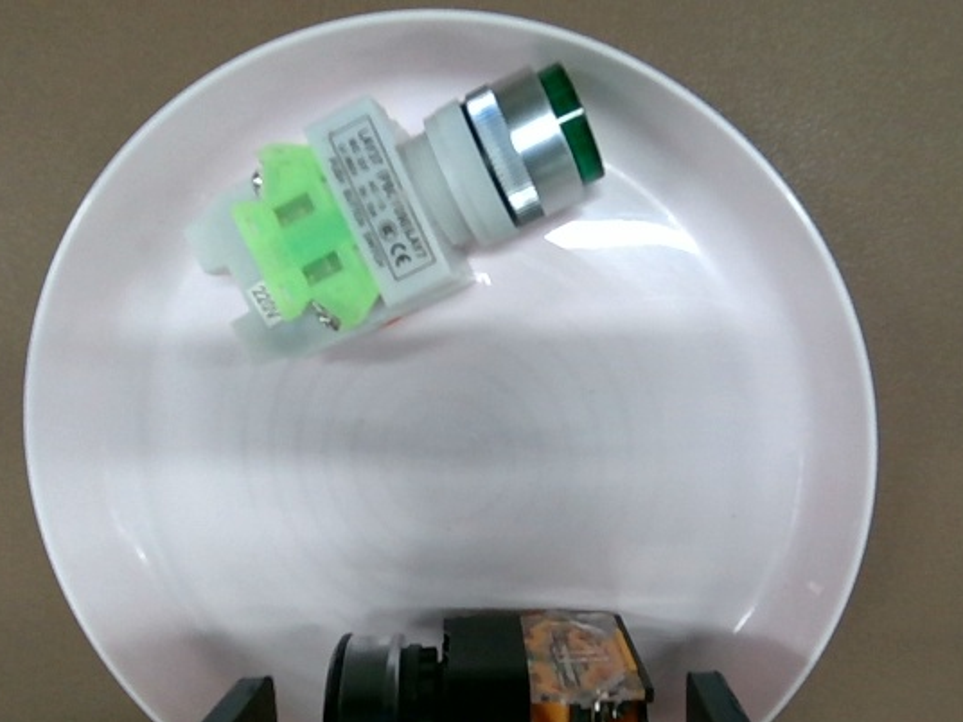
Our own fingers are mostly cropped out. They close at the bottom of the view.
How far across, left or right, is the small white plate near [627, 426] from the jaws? 34 mm to the right.
